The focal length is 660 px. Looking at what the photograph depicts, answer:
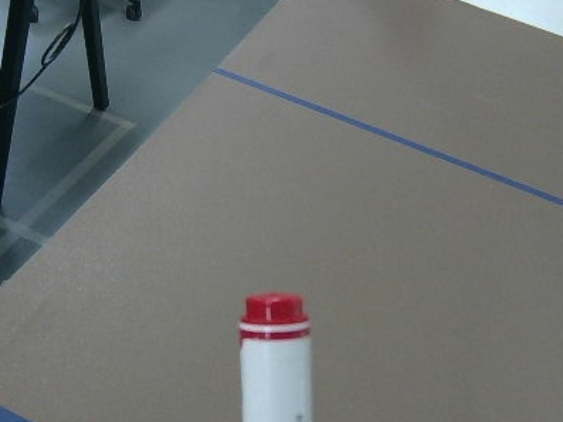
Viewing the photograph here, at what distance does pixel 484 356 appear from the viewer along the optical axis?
17.41 inches

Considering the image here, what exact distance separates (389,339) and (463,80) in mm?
401

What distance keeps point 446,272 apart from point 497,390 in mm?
100

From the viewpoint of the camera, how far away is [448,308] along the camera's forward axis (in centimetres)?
46.7

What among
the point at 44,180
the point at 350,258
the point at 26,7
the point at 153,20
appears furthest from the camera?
the point at 153,20

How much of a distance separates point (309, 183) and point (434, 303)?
5.47 inches

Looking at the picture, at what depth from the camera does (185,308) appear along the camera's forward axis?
409 millimetres

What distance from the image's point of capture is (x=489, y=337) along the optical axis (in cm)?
45.6

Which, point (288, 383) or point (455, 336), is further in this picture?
point (455, 336)

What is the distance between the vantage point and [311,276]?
0.46m

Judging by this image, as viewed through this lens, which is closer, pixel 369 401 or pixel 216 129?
pixel 369 401

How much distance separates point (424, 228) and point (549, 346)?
0.12 meters

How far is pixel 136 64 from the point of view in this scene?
7.312 ft

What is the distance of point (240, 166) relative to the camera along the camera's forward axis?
0.53 meters

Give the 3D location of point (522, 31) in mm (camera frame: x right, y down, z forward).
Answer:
(309, -231, 883)

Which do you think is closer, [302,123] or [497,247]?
[497,247]

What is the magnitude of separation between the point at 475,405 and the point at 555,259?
0.594 ft

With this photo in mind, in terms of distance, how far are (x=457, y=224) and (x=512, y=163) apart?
0.13 metres

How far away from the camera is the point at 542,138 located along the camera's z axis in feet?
2.24

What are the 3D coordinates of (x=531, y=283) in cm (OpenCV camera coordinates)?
(18.7, 5.5, 50.9)

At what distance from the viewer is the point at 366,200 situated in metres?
0.54

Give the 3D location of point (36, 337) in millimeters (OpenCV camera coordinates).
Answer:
(-140, 73, 366)

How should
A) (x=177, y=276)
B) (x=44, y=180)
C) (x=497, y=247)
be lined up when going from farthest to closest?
1. (x=44, y=180)
2. (x=497, y=247)
3. (x=177, y=276)
